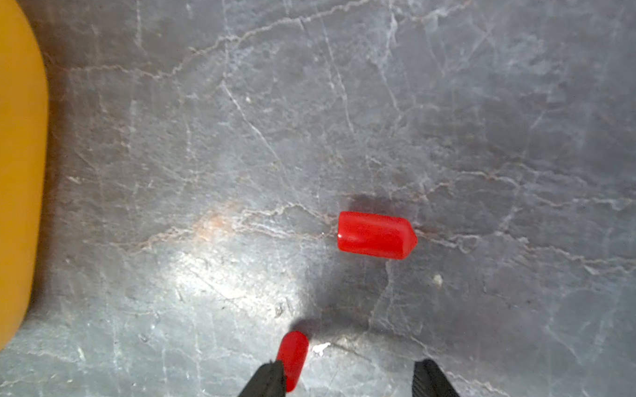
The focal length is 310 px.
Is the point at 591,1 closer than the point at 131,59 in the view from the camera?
Yes

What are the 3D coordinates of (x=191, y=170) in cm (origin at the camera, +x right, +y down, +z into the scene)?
(-4.2, -0.9, 11.1)

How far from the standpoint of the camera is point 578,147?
3.29 inches

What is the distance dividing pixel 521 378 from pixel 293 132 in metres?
0.108

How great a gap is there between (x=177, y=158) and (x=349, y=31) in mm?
68

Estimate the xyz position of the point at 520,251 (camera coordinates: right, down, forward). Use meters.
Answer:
(0.063, 0.016, 0.092)

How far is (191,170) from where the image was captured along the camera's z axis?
11.1 centimetres

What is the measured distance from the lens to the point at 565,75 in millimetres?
82

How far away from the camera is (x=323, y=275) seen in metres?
0.107

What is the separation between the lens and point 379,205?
0.325 feet

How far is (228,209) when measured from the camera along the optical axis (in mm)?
111

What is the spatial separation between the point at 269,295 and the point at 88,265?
72 mm

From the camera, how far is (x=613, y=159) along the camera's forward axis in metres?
0.082

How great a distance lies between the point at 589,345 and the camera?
0.300 ft

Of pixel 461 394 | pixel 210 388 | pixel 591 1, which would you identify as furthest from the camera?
pixel 210 388

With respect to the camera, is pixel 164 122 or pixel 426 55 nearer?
pixel 426 55

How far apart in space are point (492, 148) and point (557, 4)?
0.038m

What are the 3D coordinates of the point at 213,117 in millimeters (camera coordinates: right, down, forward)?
(-33, -24, 107)

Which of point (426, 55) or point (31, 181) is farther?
point (31, 181)

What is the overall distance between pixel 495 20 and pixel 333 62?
4.6 centimetres

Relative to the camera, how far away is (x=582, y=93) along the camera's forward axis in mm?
81

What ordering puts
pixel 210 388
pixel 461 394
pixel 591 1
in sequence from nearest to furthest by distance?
pixel 591 1, pixel 461 394, pixel 210 388

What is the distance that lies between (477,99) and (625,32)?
0.040 m
